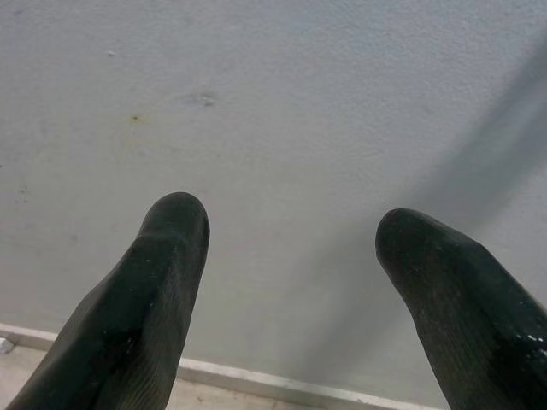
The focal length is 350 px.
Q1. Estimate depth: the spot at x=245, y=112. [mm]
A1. 326

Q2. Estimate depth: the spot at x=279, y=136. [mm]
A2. 336

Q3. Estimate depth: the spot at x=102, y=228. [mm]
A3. 489

